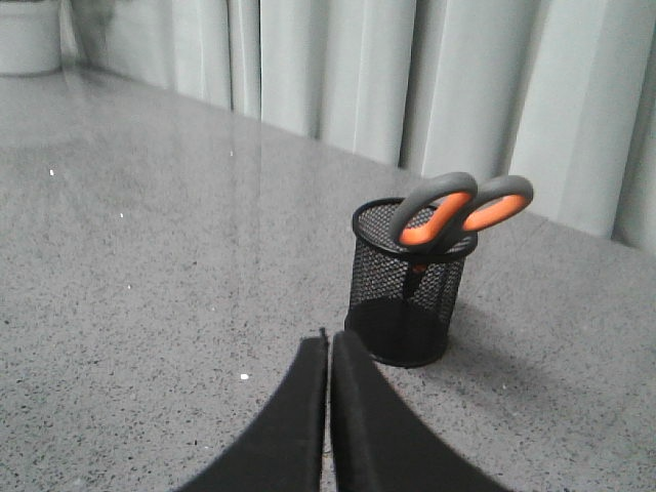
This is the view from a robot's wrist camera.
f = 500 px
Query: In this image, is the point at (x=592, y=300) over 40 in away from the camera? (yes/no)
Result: no
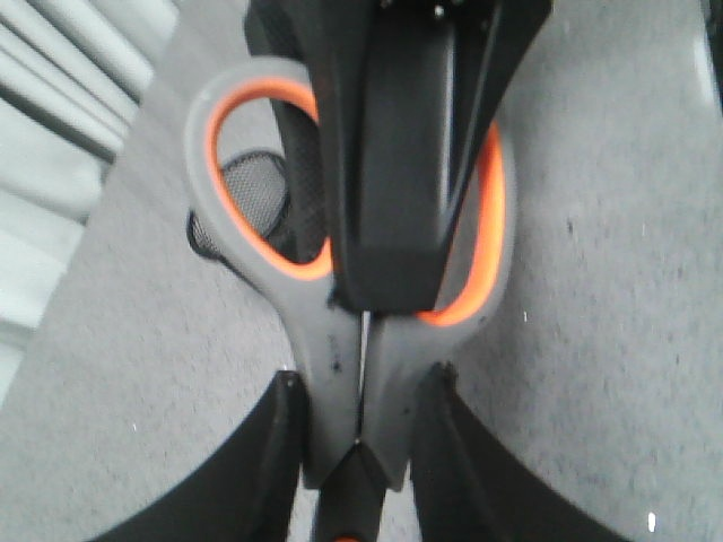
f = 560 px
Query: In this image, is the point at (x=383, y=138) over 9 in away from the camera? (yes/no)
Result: no
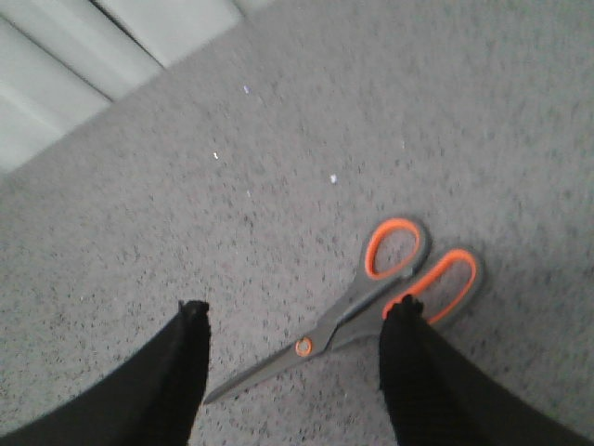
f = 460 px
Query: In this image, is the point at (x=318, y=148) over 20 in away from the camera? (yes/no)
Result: no
